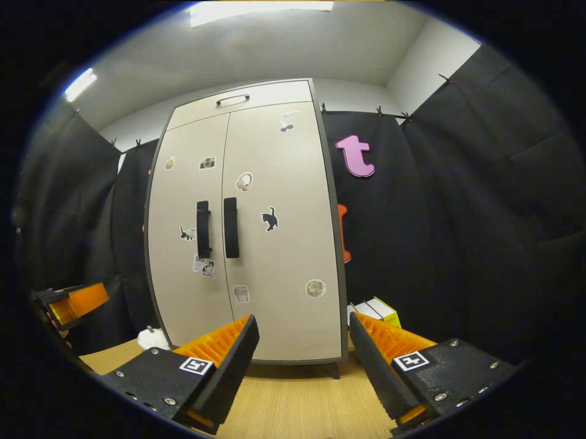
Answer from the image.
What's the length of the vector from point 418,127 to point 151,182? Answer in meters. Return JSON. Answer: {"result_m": 1.356}
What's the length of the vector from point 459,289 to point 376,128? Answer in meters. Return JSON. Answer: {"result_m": 1.127}
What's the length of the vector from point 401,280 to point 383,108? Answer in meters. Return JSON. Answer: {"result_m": 1.276}
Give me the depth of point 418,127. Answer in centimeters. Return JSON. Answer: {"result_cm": 87.5}
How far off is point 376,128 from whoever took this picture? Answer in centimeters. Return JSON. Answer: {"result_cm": 101.1}
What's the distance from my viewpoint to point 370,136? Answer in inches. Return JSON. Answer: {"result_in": 39.2}
